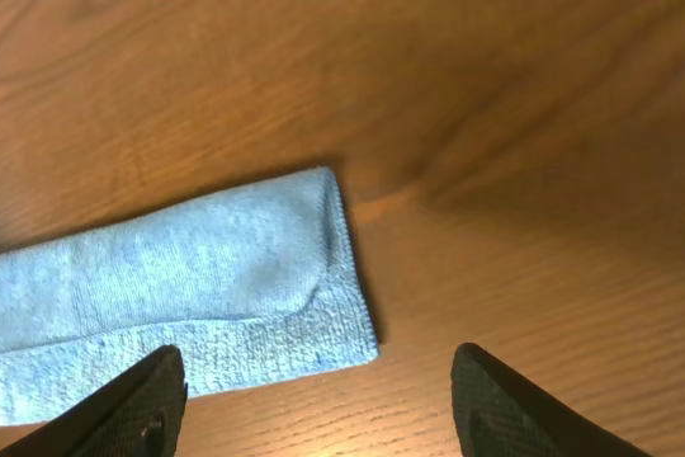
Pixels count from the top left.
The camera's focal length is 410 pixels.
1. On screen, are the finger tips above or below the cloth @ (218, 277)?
below
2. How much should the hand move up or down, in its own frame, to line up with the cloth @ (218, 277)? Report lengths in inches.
2.0 in down
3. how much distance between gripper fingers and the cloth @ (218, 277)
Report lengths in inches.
about 5.7 in
